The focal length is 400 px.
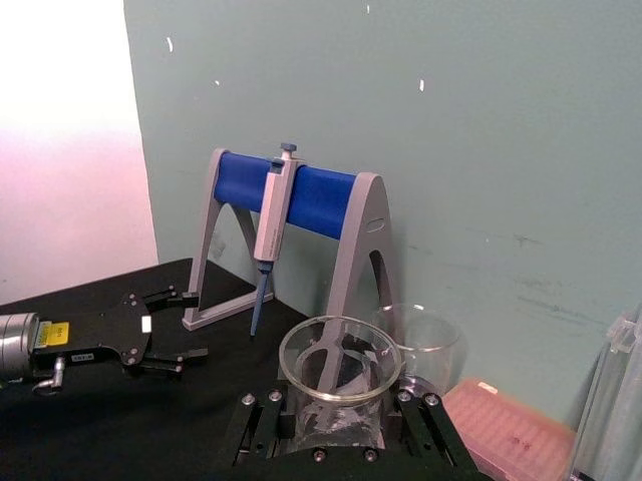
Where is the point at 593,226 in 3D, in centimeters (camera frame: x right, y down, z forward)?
(23.7, -1.2, 33.7)

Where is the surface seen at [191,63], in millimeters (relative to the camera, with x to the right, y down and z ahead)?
(-251, -349, 772)

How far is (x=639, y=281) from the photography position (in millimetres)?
322

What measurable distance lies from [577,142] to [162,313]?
0.620m

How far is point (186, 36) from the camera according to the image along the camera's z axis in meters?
0.762

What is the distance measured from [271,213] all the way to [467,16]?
0.281 metres

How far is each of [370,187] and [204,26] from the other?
53.4cm

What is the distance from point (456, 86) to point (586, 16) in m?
0.116

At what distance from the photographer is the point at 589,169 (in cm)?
32.9

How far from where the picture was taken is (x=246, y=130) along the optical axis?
0.687 meters

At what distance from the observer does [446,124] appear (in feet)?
1.361

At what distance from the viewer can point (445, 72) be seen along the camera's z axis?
40.2 centimetres

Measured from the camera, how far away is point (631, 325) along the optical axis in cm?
30.4

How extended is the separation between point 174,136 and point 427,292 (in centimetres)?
69.3

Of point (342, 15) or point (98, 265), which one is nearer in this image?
point (342, 15)

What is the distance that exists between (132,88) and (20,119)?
0.256 m

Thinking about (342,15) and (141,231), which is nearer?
(342,15)

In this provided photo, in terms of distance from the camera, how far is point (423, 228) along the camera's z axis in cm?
46.6

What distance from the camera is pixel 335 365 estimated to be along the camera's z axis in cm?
16.5

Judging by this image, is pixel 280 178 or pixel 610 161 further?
pixel 280 178

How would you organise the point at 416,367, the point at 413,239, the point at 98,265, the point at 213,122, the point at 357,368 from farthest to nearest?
the point at 98,265 > the point at 213,122 > the point at 413,239 > the point at 416,367 > the point at 357,368

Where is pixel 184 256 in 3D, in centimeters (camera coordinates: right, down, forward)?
(-34.4, 3.9, 101.1)

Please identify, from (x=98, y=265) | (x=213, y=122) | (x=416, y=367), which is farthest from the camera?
(x=98, y=265)
